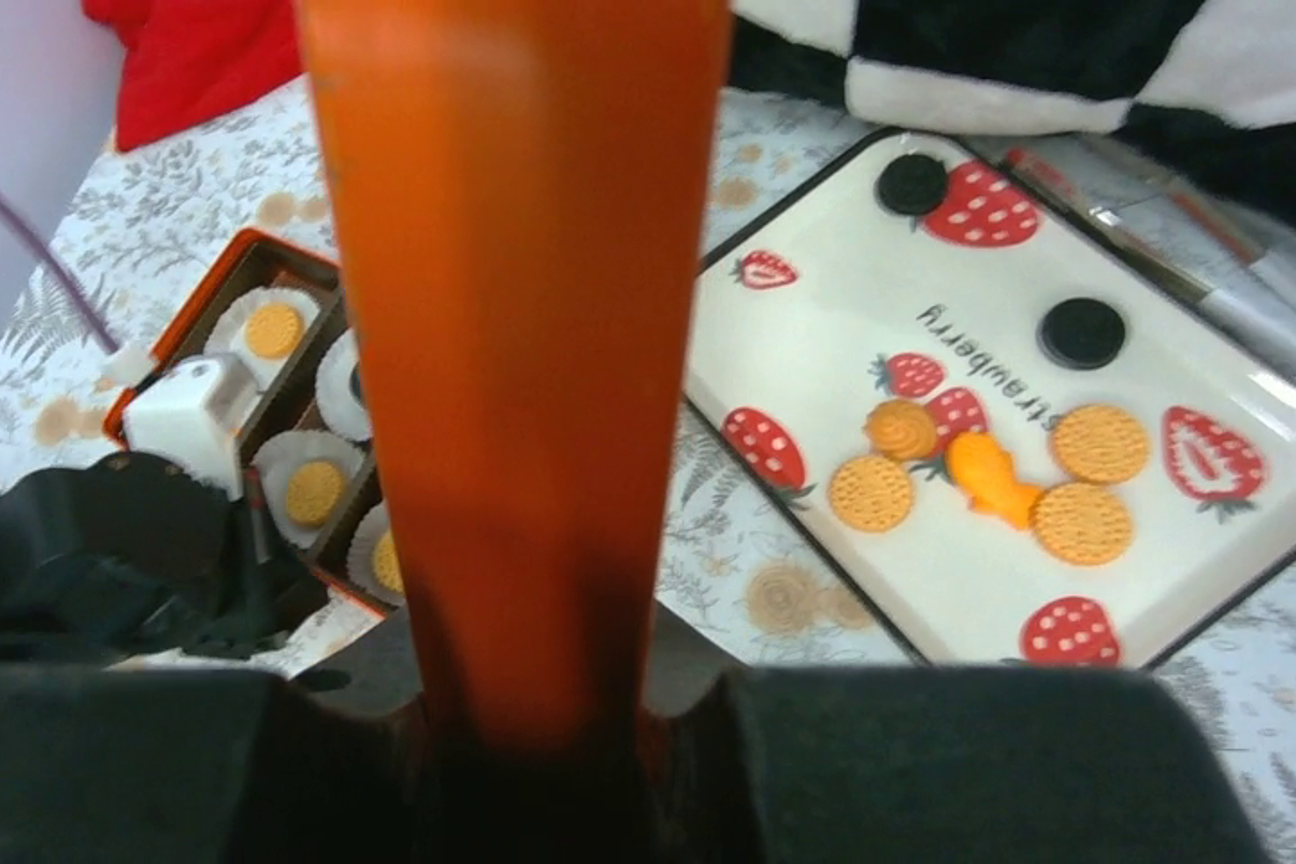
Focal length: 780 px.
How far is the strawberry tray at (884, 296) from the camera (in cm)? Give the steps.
Physical size ~ 36.2 cm
Edge pixels: (795, 192), (1203, 624)
Apparent size = sqrt((1203 - 795)**2 + (624 - 192)**2) = 594 px
Depth = focal length * physical size / apparent size = 780 * 36.2 / 594 = 47.5 cm
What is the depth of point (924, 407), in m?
0.491
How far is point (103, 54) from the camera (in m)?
0.808
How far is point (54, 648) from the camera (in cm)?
29.7
